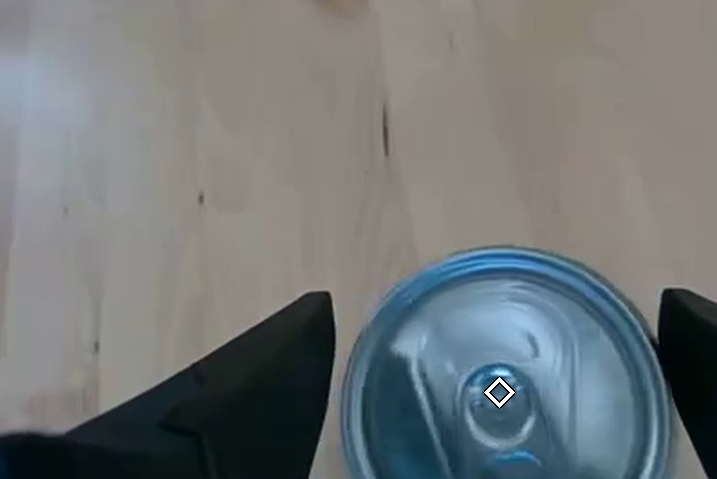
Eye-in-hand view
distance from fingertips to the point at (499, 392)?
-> 1.3 cm.
